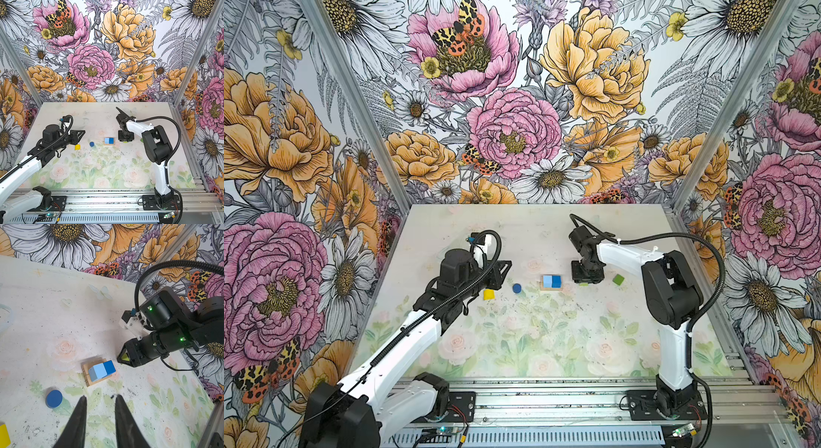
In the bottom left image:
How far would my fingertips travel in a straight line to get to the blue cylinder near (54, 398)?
7.7in.
